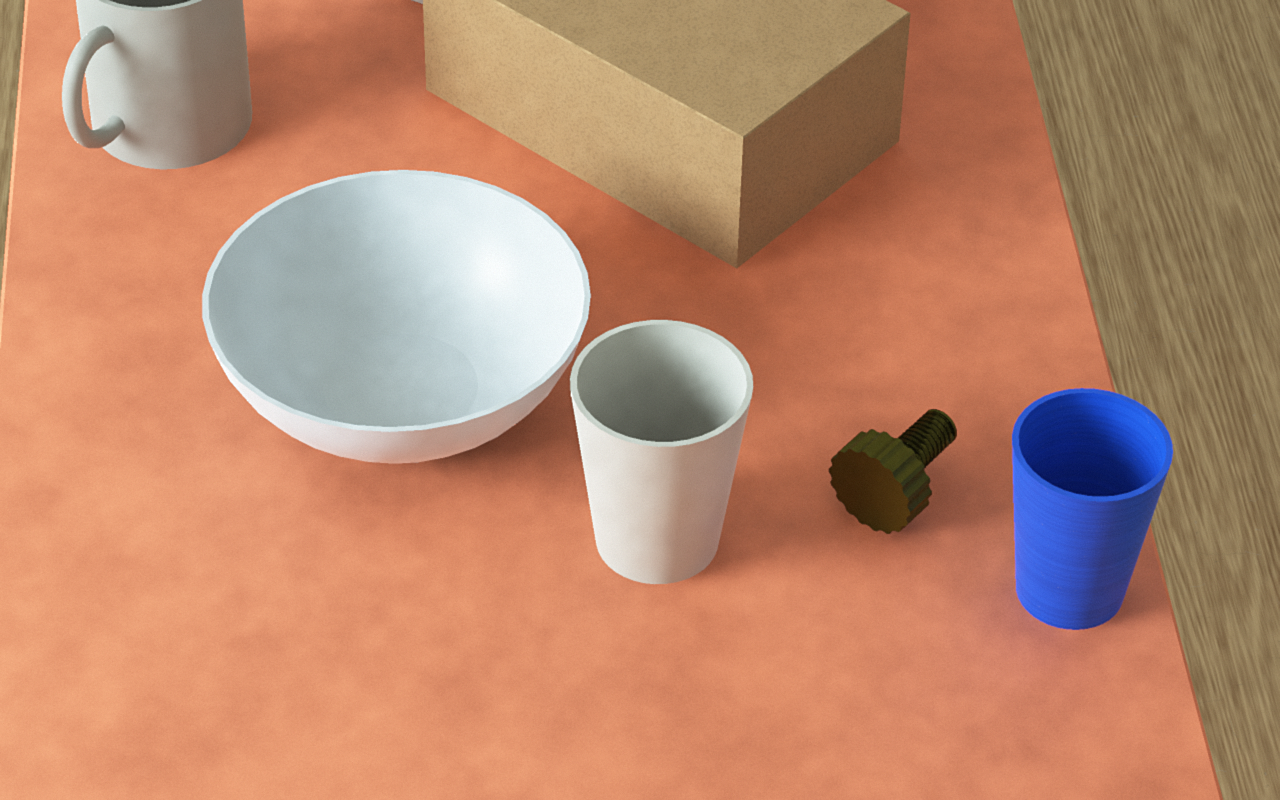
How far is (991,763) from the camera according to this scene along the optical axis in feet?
4.911

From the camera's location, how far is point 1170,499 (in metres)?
2.781

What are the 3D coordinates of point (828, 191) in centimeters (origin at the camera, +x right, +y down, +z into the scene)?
(10.0, -11.0, 177.0)

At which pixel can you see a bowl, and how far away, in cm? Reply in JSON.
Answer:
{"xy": [396, 313], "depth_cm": 169.4}

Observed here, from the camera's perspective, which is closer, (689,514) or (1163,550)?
(689,514)

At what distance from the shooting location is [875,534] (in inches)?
62.89

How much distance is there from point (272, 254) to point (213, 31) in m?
0.140

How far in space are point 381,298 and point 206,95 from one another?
0.158 meters

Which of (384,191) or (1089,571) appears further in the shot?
(384,191)

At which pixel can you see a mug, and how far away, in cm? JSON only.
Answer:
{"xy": [160, 80], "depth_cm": 174.0}

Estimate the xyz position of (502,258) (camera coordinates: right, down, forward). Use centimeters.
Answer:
(-6.9, -7.1, 168.3)

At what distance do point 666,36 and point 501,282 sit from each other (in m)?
0.160

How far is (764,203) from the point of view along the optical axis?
5.645ft

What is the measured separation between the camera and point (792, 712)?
4.976ft

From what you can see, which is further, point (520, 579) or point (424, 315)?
point (424, 315)

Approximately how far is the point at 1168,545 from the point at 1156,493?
126.5 cm

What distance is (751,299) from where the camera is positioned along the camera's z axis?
1715 mm

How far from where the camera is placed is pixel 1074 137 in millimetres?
3118

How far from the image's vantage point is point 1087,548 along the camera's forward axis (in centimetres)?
150.7
